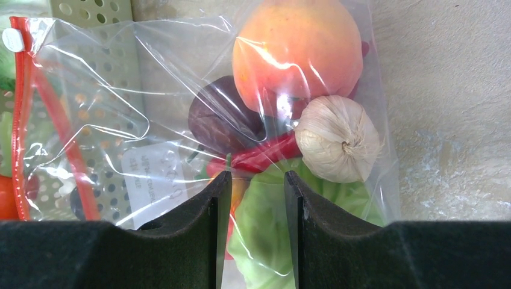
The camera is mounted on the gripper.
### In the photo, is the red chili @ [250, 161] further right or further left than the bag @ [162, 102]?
right

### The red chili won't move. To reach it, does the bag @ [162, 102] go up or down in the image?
down

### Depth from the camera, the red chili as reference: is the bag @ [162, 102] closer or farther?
farther

